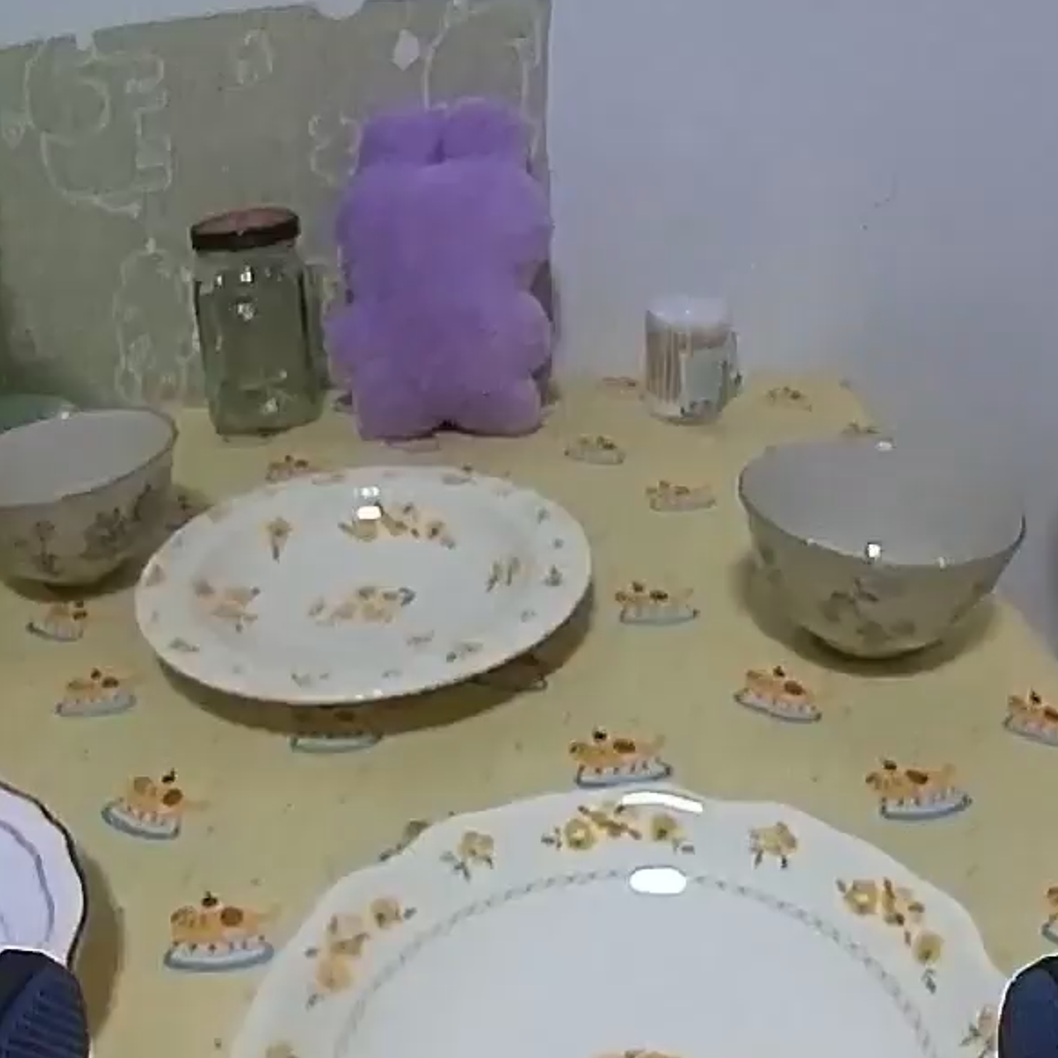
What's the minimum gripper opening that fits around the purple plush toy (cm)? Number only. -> 12.5
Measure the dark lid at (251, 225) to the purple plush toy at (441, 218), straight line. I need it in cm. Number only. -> 12.2
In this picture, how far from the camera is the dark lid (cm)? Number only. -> 65.4
